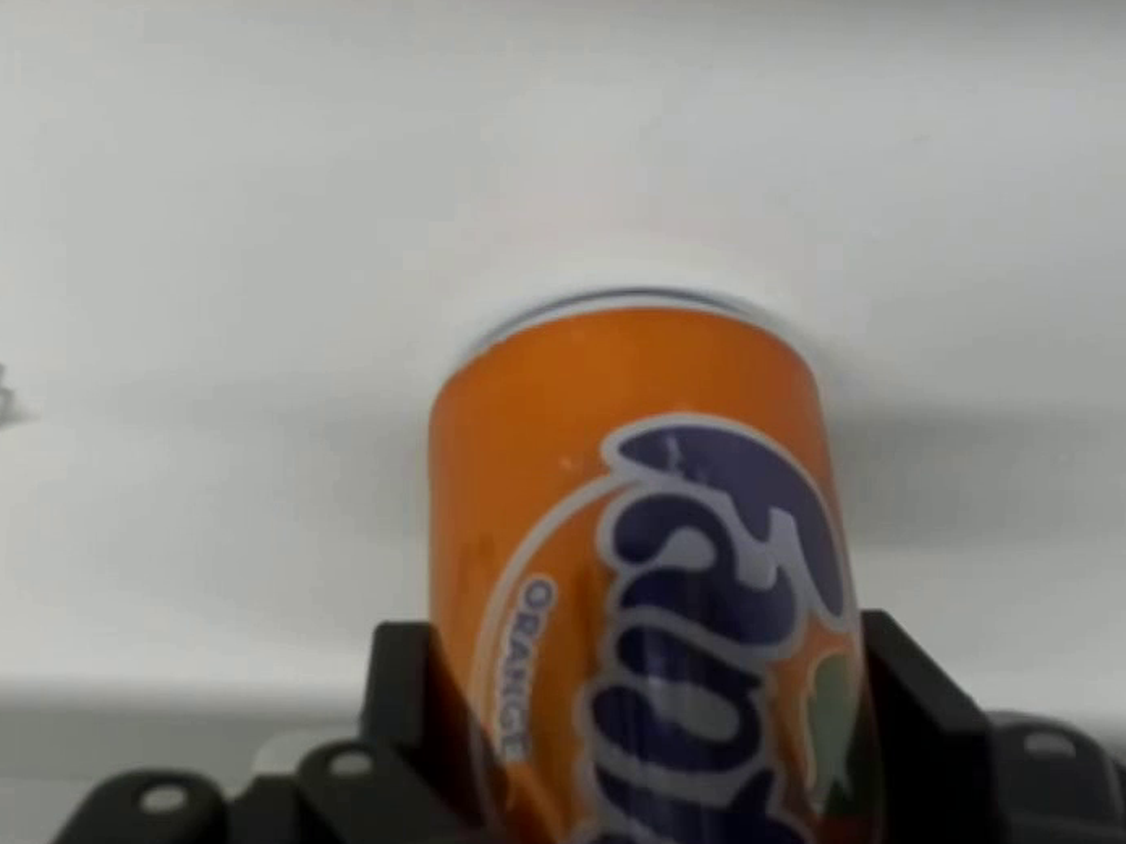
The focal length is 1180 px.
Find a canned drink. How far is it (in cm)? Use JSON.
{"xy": [643, 594], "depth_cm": 13.4}
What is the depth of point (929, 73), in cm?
12.5
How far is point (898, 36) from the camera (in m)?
0.121
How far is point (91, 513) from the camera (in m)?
0.223
